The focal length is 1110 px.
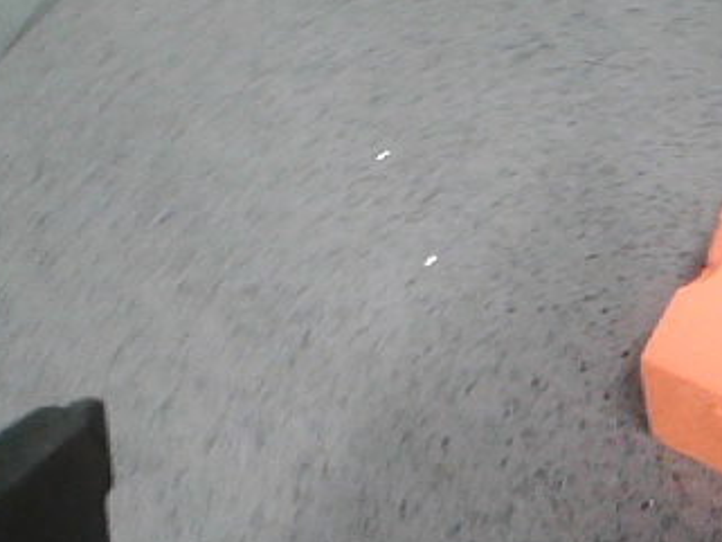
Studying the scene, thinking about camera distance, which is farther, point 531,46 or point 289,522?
point 531,46

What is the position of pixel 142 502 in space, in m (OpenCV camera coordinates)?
(-0.068, 0.073, 0.364)

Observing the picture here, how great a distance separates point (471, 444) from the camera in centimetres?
34.7

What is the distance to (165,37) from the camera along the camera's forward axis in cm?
46.8

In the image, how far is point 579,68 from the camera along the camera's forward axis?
0.412 meters

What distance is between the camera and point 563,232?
1.241ft

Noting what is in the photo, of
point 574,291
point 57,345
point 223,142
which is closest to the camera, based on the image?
point 574,291

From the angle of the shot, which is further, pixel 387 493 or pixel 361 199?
pixel 361 199

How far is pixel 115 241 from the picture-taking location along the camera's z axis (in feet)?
1.376

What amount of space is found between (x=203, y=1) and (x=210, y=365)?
0.172 metres

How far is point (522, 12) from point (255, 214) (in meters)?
0.133

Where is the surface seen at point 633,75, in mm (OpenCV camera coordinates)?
(102, -73, 405)

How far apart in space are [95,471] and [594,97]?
0.320m

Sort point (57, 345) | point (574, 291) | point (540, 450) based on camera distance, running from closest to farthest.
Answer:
1. point (540, 450)
2. point (574, 291)
3. point (57, 345)

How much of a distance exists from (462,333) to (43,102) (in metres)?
0.208

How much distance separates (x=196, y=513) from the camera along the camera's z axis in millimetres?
358

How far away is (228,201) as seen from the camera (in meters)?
0.417

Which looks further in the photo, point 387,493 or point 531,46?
point 531,46

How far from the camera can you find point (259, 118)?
43.4 centimetres

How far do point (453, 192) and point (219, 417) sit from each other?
0.112m

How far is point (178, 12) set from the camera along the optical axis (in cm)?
47.4

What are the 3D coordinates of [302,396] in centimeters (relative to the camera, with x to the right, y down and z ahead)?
(-1.9, 4.1, 36.9)

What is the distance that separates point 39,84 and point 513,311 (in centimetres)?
22.8
